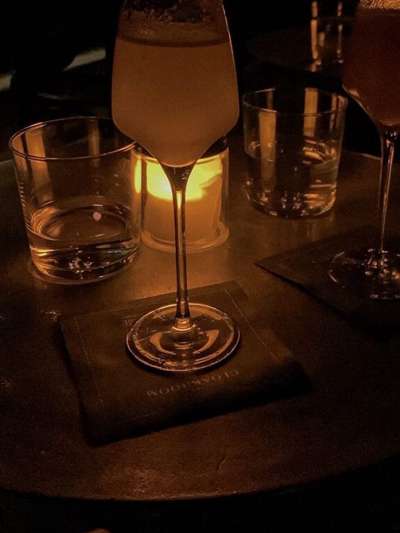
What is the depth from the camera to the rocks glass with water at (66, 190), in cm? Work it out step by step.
Opposite edges: (74, 117), (74, 285)
Actual span parallel to the image plane ≈ 18.7 cm
Span in the image = 285 - 117 = 168 px
Focal length ≈ 700 px
Depth = focal length · actual span / span in the image = 700 · 18.7 / 168 = 77.9 cm
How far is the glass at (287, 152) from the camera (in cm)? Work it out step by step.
Opposite edges: (294, 87), (294, 218)
Actual span parallel to the image plane ≈ 17.3 cm
Span in the image = 218 - 87 = 131 px
Depth = focal length · actual span / span in the image = 700 · 17.3 / 131 = 92.4 cm
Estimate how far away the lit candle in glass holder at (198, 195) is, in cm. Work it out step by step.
Opposite edges: (217, 143), (216, 246)
Actual span parallel to the image plane ≈ 12.3 cm
Span in the image = √((217 - 216)² + (246 - 143)²) = 103 px
Depth = focal length · actual span / span in the image = 700 · 12.3 / 103 = 83.6 cm
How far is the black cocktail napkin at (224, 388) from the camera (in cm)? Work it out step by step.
Opposite edges: (83, 423), (303, 368)
Actual span parallel to the image plane ≈ 18.4 cm
Span in the image = √((303 - 83)² + (423 - 368)²) = 227 px
Depth = focal length · actual span / span in the image = 700 · 18.4 / 227 = 56.7 cm
